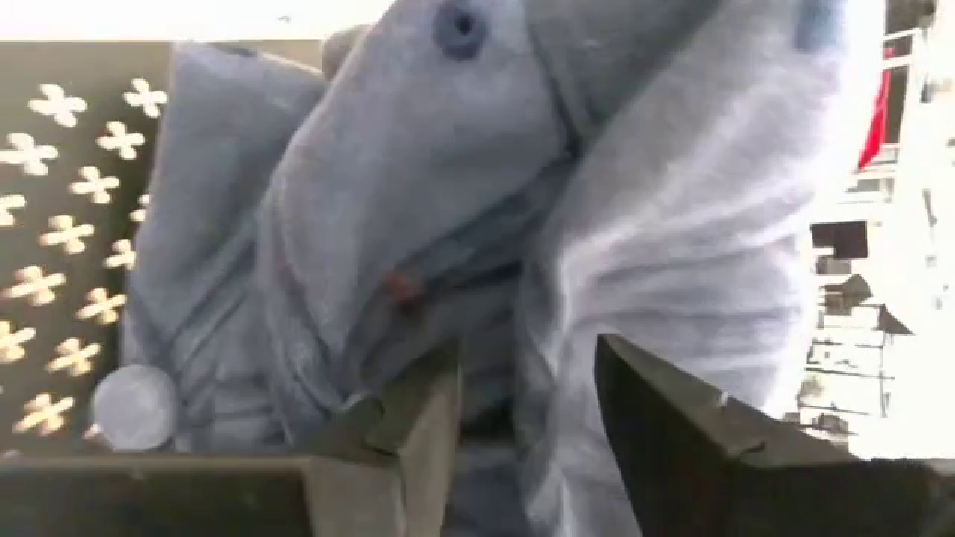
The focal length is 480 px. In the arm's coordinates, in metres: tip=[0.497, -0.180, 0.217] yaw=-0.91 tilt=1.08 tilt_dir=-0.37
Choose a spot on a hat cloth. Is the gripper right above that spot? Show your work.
Hat cloth: at (446, 194)
Going straight down, the gripper lands at: (526, 353)
Offset right in the picture ≈ -0.023 m
Offset up in the picture ≈ 0.032 m
Picture right, in the arm's axes = (cos(yaw), sin(yaw)) = (cos(-0.91), sin(-0.91)) = (0.614, -0.790)
Picture up, in the arm's axes = (-sin(yaw), cos(yaw)) = (0.790, 0.614)
Move = offset right × picture right + offset up × picture up = -0.023 × (0.614, -0.790) + 0.032 × (0.790, 0.614) = (0.011, 0.038) m
Target = tip + move = (0.497, -0.180) + (0.011, 0.038) = (0.508, -0.142) m
Length of the move = √(0.011² + 0.038²) = 0.040 m
Lined up (within 0.02 m)? 0.040 ≥ 0.02, so no
